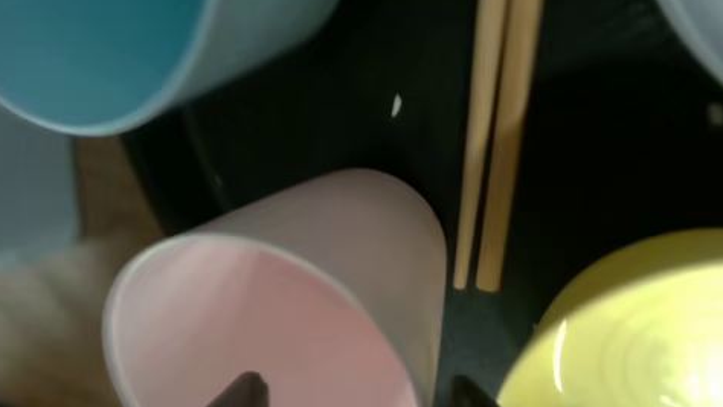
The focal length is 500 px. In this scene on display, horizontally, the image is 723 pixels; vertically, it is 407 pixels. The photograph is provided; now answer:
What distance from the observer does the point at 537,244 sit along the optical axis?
160 mm

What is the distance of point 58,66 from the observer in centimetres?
10.2

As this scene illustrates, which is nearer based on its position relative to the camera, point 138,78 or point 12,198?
point 138,78

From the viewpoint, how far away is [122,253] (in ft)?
0.76

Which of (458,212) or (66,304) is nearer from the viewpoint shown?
(458,212)

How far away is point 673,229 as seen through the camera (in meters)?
0.14

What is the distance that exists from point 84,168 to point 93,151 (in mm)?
11

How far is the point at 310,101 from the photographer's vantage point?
0.551ft

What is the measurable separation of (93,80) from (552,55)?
0.12 metres

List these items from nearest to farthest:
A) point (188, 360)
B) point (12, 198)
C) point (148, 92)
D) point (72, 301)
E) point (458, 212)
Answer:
1. point (148, 92)
2. point (188, 360)
3. point (458, 212)
4. point (12, 198)
5. point (72, 301)

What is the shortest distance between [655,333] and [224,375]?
0.13 metres

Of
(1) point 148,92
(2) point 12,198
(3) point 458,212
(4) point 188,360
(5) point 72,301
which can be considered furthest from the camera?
(5) point 72,301

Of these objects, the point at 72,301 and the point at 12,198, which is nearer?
the point at 12,198

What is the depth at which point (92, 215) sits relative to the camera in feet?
0.75

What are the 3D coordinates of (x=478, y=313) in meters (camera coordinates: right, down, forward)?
(0.041, 0.039, 0.175)

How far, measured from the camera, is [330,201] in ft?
0.42

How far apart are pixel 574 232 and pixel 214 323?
112 mm

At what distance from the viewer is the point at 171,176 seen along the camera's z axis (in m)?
0.18

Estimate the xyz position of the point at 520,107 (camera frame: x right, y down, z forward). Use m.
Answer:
(0.046, -0.028, 0.144)

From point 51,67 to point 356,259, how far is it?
7.5 cm

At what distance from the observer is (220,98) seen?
0.18 meters

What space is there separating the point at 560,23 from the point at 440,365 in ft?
0.41

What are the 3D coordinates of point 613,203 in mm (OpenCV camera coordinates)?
(75, 0, 148)
